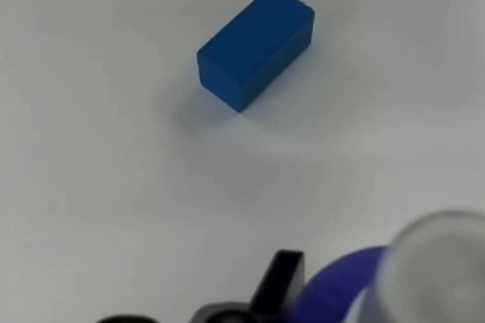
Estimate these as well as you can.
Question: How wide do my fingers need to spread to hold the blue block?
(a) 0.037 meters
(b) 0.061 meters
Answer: a

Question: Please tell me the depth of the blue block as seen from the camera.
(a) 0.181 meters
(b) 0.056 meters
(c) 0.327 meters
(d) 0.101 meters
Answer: c

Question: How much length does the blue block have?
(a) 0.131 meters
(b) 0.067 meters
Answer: b

